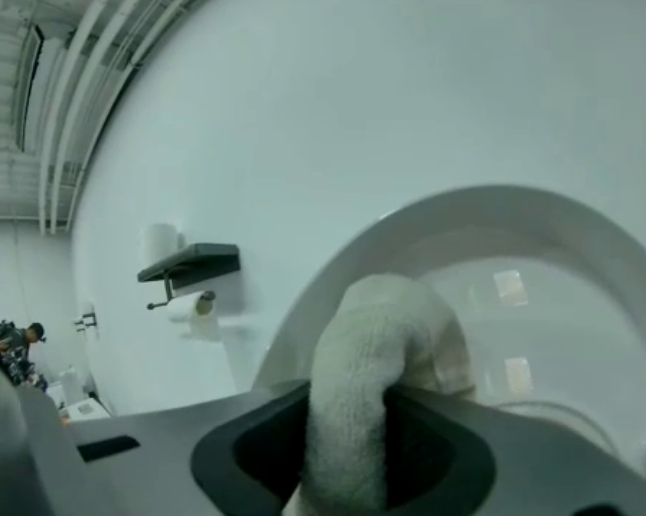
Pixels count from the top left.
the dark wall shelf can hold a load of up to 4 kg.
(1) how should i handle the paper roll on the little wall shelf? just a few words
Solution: grip it gently, keep it dry
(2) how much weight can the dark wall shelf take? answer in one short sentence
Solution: it can hold up to 4 kg.
(3) From the camera, how far is the cloth seen at (365, 359), in mm? Answer in a sentence.
Solution: The distance from the camera to the cloth seen at (365, 359) is 87 mm.
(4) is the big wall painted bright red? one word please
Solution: no
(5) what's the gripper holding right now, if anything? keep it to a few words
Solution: a white fuzzy cloth
(6) Tell me how far into the scene the spot at pixel (463, 91) sits, measured from the camera. (Unit: mm) Answer in a sentence.
Solution: The spot at pixel (463, 91) is at a depth of 239 mm.
(7) the spot at pixel (358, 143) or the spot at pixel (242, 348) nearer to camera
Answer in a sentence.
Solution: Checking the spot at pixel (358, 143) against the spot at pixel (242, 348), the one with less depth is the spot at pixel (358, 143).
